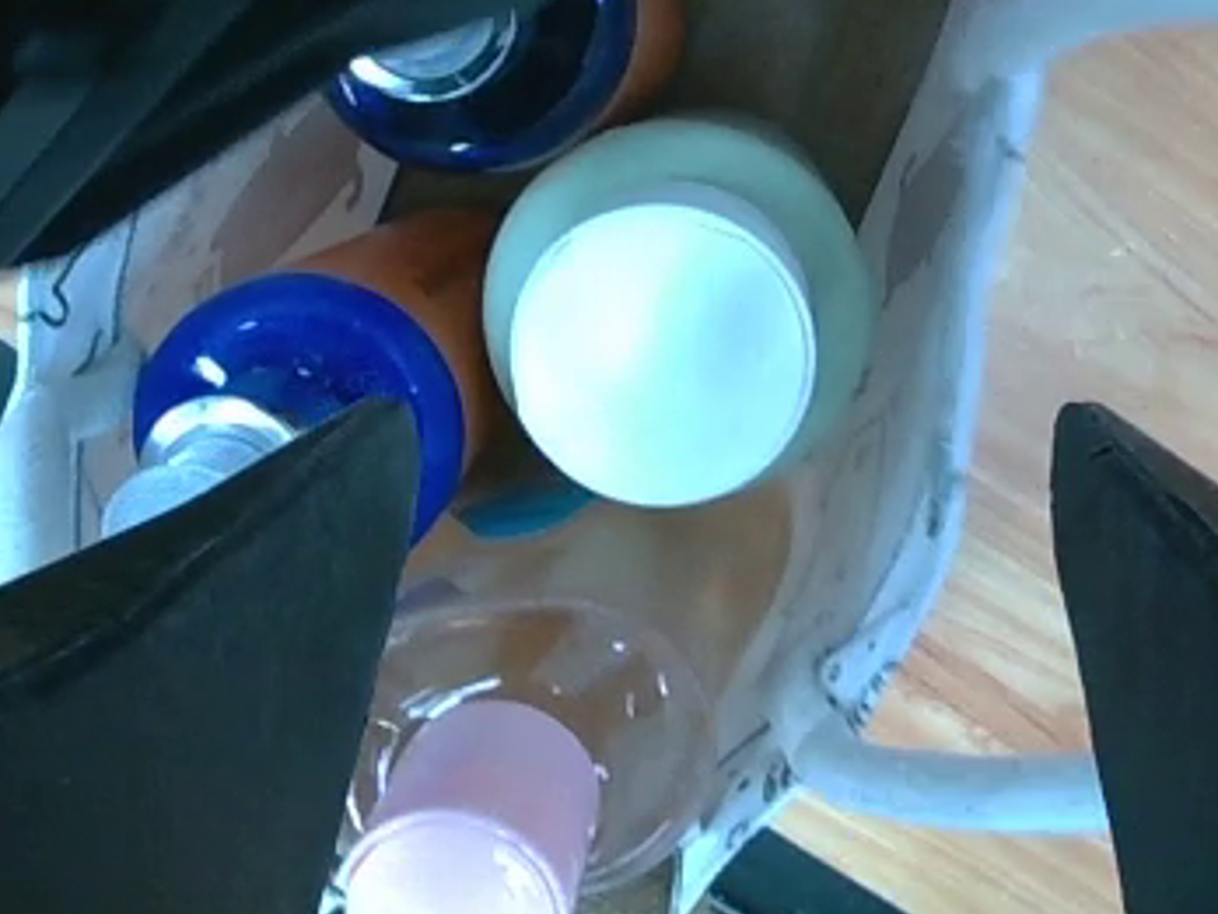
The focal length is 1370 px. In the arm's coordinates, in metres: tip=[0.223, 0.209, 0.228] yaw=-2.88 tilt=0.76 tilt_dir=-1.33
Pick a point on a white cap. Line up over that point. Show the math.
White cap: pixel (663, 323)
Where the gripper would land: (737, 349)
Error right in the image ≈ -0.012 m
Error up in the image ≈ 0.003 m
Image right, in the arm's axes = (cos(yaw), sin(yaw)) = (cos(-2.88), sin(-2.88)) = (-0.966, -0.259)
Image up, in the arm's axes = (-sin(yaw), cos(yaw)) = (0.259, -0.966)
Move = error right · image right + error up · image up = -0.012 · (-0.966, -0.259) + 0.003 · (0.259, -0.966) = (0.012, 0.000) m
Target = tip + move = (0.223, 0.209) + (0.012, 0.000) = (0.235, 0.209) m
Distance to move = √(0.012² + 0.000²) = 0.012 m
Lined up already (within 0.02 m)? 0.012 < 0.02, so yes
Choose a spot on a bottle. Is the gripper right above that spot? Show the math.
Bottle: pixel (498, 92)
Where the gripper would land: (737, 349)
Error right in the image ≈ -0.038 m
Error up in the image ≈ 0.038 m
Image right, in the arm's axes = (cos(yaw), sin(yaw)) = (cos(-2.88), sin(-2.88)) = (-0.966, -0.259)
Image up, in the arm's axes = (-sin(yaw), cos(yaw)) = (0.259, -0.966)
Move = error right · image right + error up · image up = -0.038 · (-0.966, -0.259) + 0.038 · (0.259, -0.966) = (0.047, -0.027) m
Target = tip + move = (0.223, 0.209) + (0.047, -0.027) = (0.270, 0.182) m
Distance to move = √(0.047² + (-0.027)²) = 0.054 m
Lined up (within 0.02 m)? 0.054 ≥ 0.02, so no
